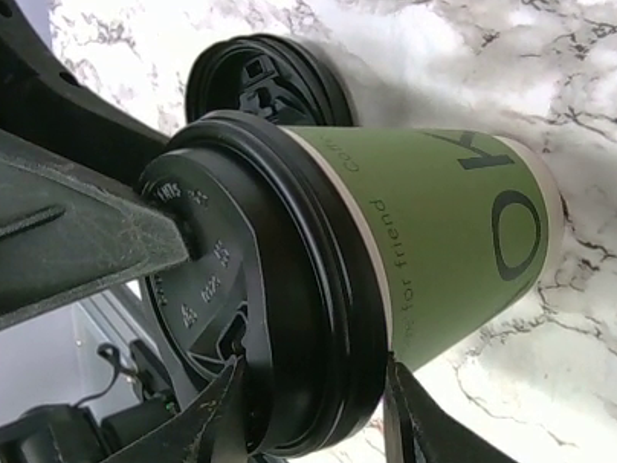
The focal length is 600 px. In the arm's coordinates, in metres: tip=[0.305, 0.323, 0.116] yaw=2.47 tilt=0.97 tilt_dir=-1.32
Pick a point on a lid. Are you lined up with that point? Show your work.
Lid: pixel (271, 78)
Spot straight below the gripper: (507, 300)
Gap right in the image ≈ -0.139 m
Gap up in the image ≈ 0.069 m
Image right, in the arm's axes = (cos(yaw), sin(yaw)) = (cos(2.47), sin(2.47)) = (-0.783, 0.622)
Image up, in the arm's axes = (-sin(yaw), cos(yaw)) = (-0.622, -0.783)
Move = gap right × image right + gap up × image up = -0.139 × (-0.783, 0.622) + 0.069 × (-0.622, -0.783) = (0.066, -0.140) m
Goal = tip + move = (0.305, 0.323) + (0.066, -0.140) = (0.371, 0.183) m
Distance to move = √(0.066² + (-0.140)²) = 0.155 m
Lined up (within 0.02 m)? 0.155 ≥ 0.02, so no
